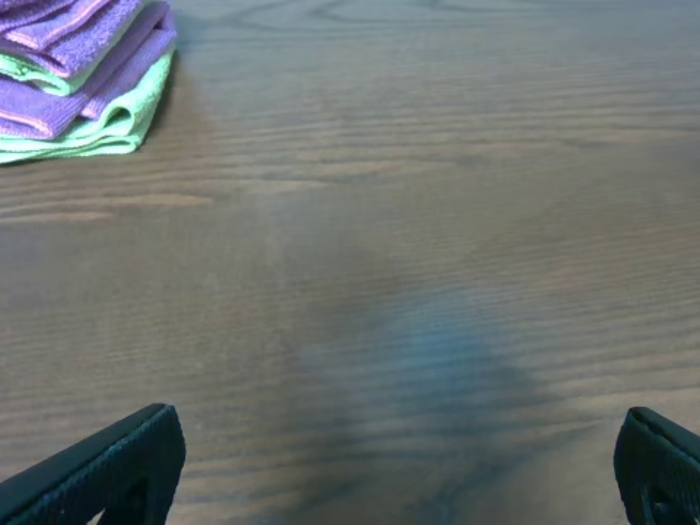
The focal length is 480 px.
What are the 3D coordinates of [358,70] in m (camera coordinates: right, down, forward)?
(0.008, -0.159, 0.394)

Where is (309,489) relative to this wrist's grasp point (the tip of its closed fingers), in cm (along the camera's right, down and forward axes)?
(-2.5, 6.0, 10.2)

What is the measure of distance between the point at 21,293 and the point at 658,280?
0.348m

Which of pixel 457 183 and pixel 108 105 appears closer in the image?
pixel 457 183

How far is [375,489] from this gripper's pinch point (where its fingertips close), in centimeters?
11.7

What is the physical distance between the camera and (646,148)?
1.026 feet

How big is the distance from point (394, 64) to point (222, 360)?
28.5 cm

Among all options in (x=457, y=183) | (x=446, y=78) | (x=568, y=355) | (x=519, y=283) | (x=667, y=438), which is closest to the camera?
(x=667, y=438)

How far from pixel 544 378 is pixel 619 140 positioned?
202 mm

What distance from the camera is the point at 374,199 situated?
30.0cm

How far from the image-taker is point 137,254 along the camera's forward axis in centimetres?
28.5

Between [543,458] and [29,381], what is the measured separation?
0.788ft

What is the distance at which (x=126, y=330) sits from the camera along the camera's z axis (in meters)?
0.253

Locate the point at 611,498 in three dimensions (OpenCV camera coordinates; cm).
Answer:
(10.7, 9.7, 18.3)

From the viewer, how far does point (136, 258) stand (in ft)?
0.927

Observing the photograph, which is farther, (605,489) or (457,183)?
(457,183)

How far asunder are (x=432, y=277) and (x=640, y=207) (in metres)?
0.144

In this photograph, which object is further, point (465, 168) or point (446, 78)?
point (446, 78)

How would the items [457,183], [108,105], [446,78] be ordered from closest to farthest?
[457,183] < [108,105] < [446,78]

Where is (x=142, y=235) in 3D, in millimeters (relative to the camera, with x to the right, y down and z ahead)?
(-122, -16, 294)

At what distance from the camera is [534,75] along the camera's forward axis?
376mm

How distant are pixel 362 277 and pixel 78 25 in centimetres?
23.6

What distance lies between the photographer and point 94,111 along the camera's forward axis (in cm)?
33.3

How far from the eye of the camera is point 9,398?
0.770ft

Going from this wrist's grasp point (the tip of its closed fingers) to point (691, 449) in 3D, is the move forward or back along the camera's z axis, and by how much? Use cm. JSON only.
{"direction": "back", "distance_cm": 2.6}

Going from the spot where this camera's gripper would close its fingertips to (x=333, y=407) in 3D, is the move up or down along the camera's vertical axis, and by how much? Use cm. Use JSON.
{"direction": "down", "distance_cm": 3.2}

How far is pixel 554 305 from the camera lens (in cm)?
24.1
